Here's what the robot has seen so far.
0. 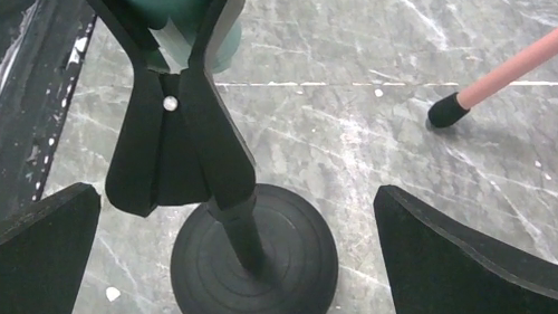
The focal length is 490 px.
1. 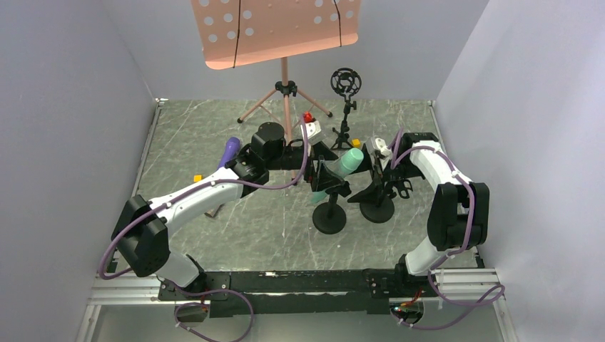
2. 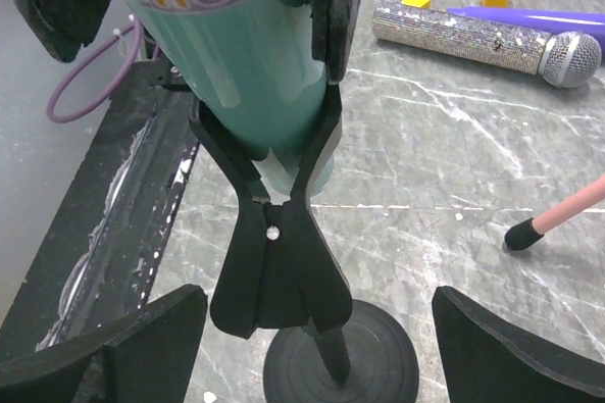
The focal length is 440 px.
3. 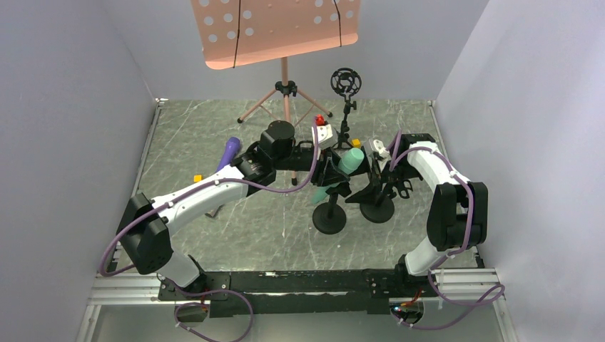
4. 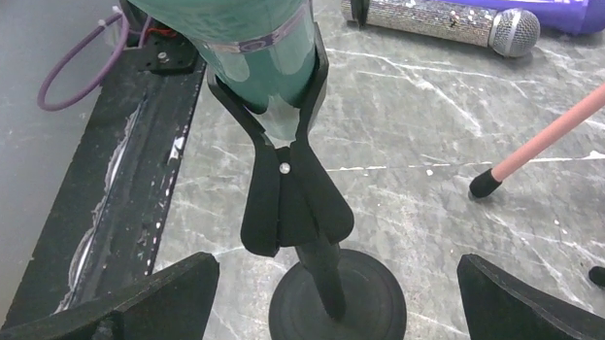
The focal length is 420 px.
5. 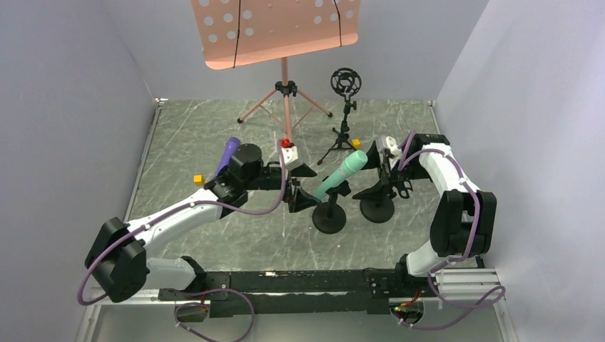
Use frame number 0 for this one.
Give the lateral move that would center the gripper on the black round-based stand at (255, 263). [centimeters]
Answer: About 0.8 cm to the right.
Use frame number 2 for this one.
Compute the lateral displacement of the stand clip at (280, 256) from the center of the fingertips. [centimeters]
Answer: For the stand clip at (280, 256): 0.9 cm to the left.
